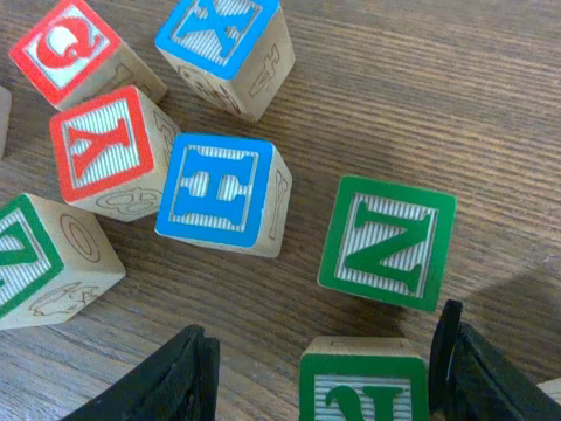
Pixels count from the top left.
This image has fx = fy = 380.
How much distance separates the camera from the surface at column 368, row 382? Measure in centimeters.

8.1 centimeters, roughly.

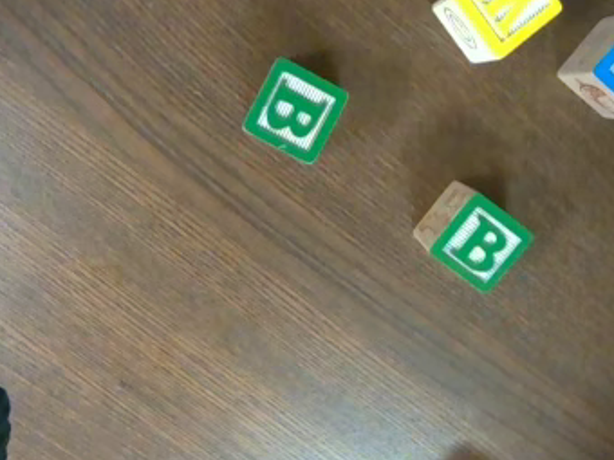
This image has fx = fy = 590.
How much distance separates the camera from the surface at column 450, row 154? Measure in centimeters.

24.8 centimeters, roughly.

